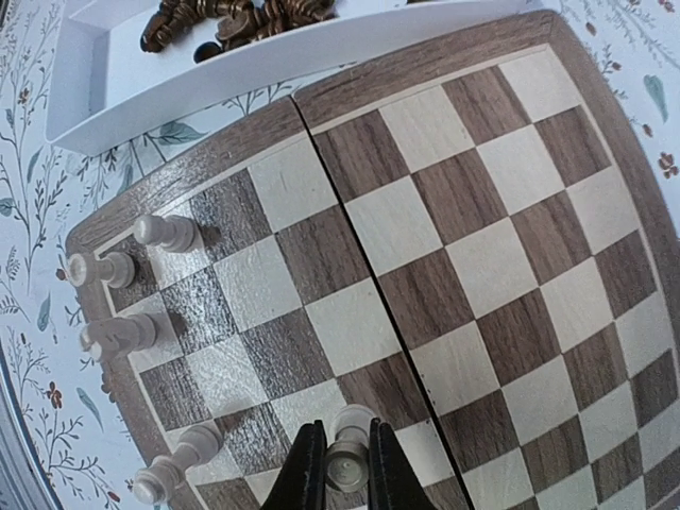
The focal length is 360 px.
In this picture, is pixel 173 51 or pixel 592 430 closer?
pixel 592 430

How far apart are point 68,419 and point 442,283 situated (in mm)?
249

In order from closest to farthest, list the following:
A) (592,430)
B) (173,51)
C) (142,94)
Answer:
1. (592,430)
2. (142,94)
3. (173,51)

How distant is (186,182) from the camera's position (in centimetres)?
14.7

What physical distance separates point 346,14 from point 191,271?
0.15 meters

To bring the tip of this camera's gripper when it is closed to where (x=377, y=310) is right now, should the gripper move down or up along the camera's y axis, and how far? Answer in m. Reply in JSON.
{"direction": "up", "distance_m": 0.030}

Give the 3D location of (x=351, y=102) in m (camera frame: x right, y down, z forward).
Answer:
(0.004, -0.061, 0.140)

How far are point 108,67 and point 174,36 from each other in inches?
2.20

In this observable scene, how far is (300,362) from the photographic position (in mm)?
137

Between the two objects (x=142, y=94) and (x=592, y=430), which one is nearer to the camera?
(x=592, y=430)

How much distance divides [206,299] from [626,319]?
182 mm

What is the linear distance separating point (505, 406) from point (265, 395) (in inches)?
3.86

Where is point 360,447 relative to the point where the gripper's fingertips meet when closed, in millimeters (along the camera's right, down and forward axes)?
(3, -6, -16)

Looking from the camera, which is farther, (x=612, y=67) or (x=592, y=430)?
(x=612, y=67)

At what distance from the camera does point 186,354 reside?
0.14m

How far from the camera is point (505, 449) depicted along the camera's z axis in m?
0.13

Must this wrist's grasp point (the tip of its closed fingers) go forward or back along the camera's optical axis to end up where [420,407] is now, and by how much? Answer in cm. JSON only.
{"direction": "forward", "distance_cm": 3.8}

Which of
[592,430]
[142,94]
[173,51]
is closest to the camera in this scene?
[592,430]

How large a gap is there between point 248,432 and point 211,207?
0.10 m

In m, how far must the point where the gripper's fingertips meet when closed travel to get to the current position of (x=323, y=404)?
0.04

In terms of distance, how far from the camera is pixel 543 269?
0.422ft

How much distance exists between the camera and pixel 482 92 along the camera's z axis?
13.5cm

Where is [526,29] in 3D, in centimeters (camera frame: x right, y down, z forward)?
(8.7, -10.5, 13.3)

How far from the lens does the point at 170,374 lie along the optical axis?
0.14 m

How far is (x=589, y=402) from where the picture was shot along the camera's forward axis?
0.12m

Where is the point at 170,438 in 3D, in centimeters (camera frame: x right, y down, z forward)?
(-8.1, 8.8, 14.3)

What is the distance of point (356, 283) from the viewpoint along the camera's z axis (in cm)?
13.6
